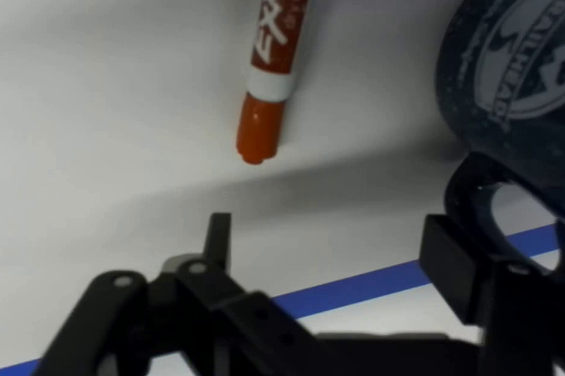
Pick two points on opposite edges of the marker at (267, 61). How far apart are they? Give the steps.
Real size ≈ 1.5 cm
Endpoints: (252, 59), (292, 66)
Size in the image = √((292 - 252)² + (66 - 59)²) = 41 px
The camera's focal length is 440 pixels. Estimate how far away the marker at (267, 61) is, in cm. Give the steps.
Depth = focal length · real size / size in the image = 440 · 1.5 / 41 = 16.1 cm
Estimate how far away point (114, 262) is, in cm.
20.9
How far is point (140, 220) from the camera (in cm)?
19.9
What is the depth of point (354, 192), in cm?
21.5
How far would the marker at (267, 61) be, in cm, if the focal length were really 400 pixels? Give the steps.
Depth = focal length · real size / size in the image = 400 · 1.5 / 41 = 14.6 cm
